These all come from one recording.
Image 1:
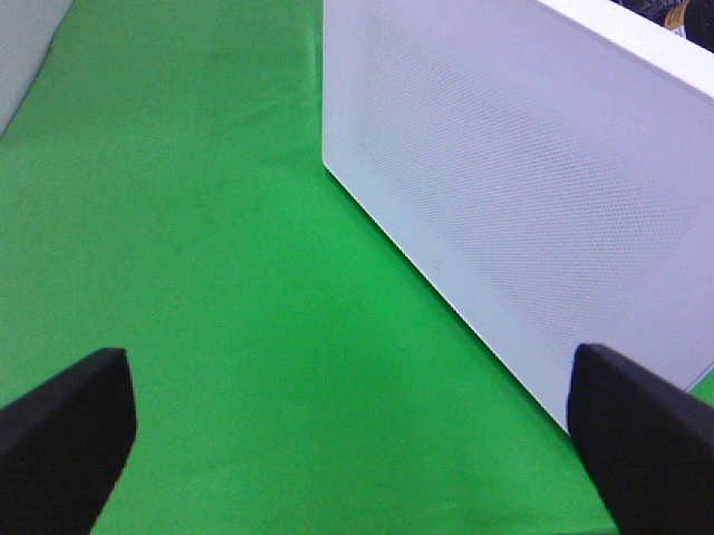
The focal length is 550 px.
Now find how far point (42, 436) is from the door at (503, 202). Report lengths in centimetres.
28.5 centimeters
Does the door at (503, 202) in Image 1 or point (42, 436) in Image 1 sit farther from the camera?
The door at (503, 202) in Image 1
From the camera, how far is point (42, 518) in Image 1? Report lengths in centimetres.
8.7 centimeters
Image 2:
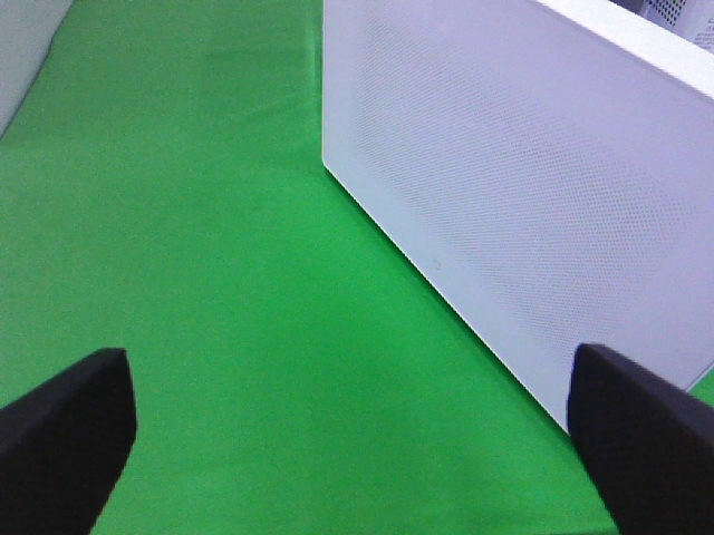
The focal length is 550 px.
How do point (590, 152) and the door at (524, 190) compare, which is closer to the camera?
Point (590, 152)
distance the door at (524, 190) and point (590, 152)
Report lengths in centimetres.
5.2 centimeters
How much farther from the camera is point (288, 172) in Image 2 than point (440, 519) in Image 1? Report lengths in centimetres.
20.8 centimeters
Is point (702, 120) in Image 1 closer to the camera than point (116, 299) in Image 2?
Yes
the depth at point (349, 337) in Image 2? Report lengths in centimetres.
42.0 centimeters
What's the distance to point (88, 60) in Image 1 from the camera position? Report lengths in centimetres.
67.3 centimeters
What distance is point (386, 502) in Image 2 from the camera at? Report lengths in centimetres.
34.4 centimeters
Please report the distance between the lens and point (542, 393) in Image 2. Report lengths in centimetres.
37.4 centimeters
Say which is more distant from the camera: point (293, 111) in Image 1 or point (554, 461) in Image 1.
Point (293, 111) in Image 1
